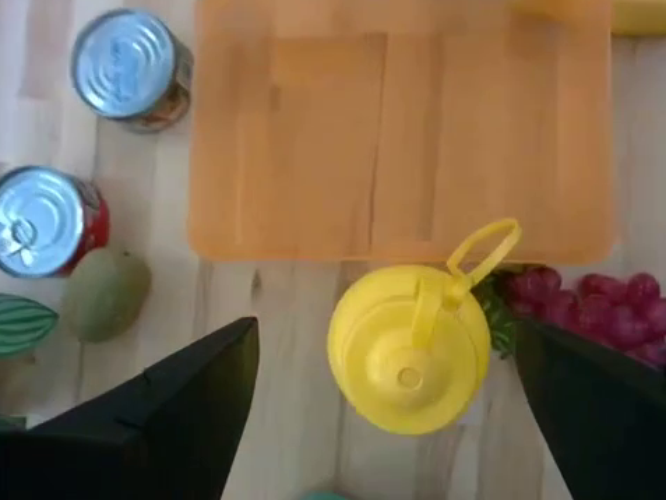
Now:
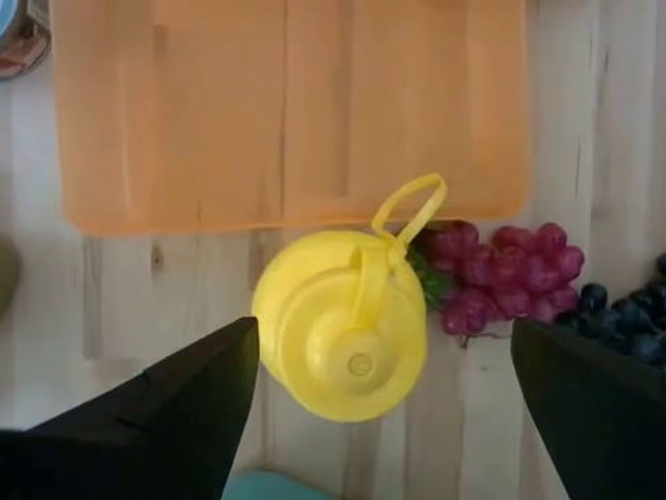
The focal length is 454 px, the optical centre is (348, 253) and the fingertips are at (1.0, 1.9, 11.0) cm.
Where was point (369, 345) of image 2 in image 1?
[417, 361]
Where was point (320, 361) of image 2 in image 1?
[377, 376]
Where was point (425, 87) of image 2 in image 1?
[510, 140]
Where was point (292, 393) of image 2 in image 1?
[356, 408]
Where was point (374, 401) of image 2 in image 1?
[427, 416]
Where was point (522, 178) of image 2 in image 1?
[612, 227]
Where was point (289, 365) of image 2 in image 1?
[352, 381]
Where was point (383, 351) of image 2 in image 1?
[431, 367]
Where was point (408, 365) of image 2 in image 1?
[460, 387]
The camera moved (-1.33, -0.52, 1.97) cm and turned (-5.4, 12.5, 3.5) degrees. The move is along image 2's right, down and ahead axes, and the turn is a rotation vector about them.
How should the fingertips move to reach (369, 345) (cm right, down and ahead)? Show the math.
In image 1: (417, 361)
Lens distortion: small
Without the rotation = (417, 361) rotated by (5.4, -12.5, -3.5) degrees = (322, 314)
Parallax in x = 322 - 369 = -47 px
Pixels from centre = 322 - 348 = -26 px
Depth = (focal length * move right - pixels from centre * move ahead) / parallax = (454 * (-1.33) - (-26) * 1.97) / (-47) = (-603.82 - (-51.22)) / (-47) = -552.6 / (-47) = 11.8 cm
Right of the camera = (x - centre x) * depth / focal length = (369 - 348) * 11.8 / 454 = 0.5 cm
Down from the camera = (y - centre y) * depth / focal length = (345 - 253) * 11.8 / 454 = 2.4 cm
Offset = (right, down, depth) - fingertips = (0.5, 2.4, 11.8) - (1.0, 1.9, 11.0) = (-0.5, 0.5, 0.8) cm
Is that point where the fingertips would close? maybe
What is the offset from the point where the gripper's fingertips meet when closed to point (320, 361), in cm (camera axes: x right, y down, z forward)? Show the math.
In image 1: (377, 376)
Lens distortion: small
Without the rotation = (377, 376) rotated by (5.4, -12.5, -3.5) degrees = (284, 333)
Parallax in x = 284 - 320 = -36 px
Pixels from centre = 284 - 348 = -64 px
Depth = (focal length * move right - pixels from centre * move ahead) / parallax = (454 * (-1.33) - (-64) * 1.97) / (-36) = (-603.82 - (-126.08)) / (-36) = -477.74 / (-36) = 13.3 cm
Right of the camera = (x - centre x) * depth / focal length = (320 - 348) * 13.3 / 454 = -0.8 cm
Down from the camera = (y - centre y) * depth / focal length = (361 - 253) * 13.3 / 454 = 3.2 cm
Offset = (right, down, depth) - fingertips = (-0.8, 3.2, 13.3) - (1.0, 1.9, 11.0) = (-1.8, 1.3, 2.3) cm
Is that point where the fingertips would close? no
